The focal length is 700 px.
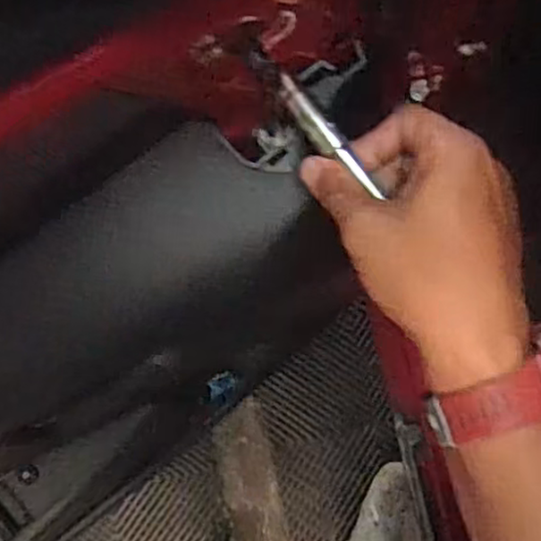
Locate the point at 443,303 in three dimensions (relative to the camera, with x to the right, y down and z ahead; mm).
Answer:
(76, 14, 302)

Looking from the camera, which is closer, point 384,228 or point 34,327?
point 384,228

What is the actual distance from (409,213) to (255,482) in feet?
3.667

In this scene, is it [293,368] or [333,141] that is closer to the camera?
[333,141]

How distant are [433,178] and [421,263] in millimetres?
43

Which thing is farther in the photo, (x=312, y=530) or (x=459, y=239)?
(x=312, y=530)

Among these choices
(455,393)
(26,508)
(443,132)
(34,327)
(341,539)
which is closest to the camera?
(455,393)

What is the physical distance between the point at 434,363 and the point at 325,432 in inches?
41.22

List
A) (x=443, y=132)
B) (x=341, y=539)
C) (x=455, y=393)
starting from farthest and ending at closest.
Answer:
(x=341, y=539), (x=443, y=132), (x=455, y=393)

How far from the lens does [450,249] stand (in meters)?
0.306

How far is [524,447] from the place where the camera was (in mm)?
291

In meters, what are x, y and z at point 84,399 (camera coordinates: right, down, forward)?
(-0.138, 0.096, 0.527)

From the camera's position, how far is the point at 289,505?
1.323m

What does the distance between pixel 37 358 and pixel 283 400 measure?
874 millimetres

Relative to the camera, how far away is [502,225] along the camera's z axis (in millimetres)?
324

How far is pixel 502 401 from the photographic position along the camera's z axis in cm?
29.4

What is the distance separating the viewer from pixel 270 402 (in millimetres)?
1340

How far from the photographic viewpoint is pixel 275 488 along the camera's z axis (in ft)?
4.374

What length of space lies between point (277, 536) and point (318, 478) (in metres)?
0.133

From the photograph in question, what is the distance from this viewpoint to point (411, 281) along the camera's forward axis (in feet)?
1.007

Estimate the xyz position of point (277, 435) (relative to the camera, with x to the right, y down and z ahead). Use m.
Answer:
(0.014, 0.315, 1.342)

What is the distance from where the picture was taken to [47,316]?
19.43 inches

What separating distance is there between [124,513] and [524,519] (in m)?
1.181
